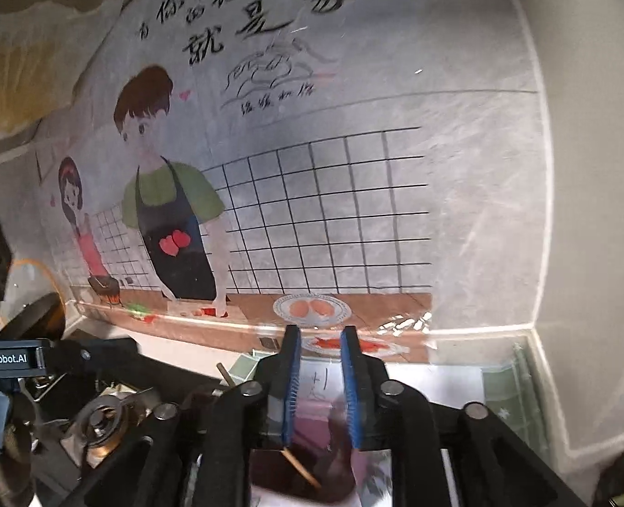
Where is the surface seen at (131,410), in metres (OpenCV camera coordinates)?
(-0.305, 0.257, 0.345)

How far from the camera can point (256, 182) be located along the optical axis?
338 millimetres

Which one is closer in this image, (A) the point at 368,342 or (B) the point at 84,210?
(A) the point at 368,342

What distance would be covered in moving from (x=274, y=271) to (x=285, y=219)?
7.9 centimetres

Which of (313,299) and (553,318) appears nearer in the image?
(553,318)

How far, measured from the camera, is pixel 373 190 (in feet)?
0.968

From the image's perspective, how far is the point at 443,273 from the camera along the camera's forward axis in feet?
1.001

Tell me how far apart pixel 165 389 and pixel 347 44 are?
1.843ft

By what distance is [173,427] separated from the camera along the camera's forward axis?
5.7cm

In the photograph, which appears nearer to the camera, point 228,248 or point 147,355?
point 228,248

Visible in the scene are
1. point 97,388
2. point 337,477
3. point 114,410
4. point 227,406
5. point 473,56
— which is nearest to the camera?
point 227,406

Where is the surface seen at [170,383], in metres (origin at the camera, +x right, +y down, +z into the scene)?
(-0.250, 0.225, 0.412)

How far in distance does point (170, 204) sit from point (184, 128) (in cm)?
12.4

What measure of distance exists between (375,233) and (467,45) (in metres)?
0.239

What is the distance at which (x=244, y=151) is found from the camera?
325mm

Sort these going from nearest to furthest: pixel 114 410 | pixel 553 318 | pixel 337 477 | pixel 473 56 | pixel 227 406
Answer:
pixel 227 406 < pixel 337 477 < pixel 473 56 < pixel 553 318 < pixel 114 410

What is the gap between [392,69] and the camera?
23.2 cm

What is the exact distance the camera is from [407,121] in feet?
0.825

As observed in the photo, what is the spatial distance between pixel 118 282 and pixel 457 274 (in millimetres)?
702

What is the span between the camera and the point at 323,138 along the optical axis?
28.8 centimetres

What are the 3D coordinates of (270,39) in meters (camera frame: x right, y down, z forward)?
(-0.049, -0.246, 0.252)

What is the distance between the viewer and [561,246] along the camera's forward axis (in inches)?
8.12

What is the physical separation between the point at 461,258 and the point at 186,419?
0.308 meters
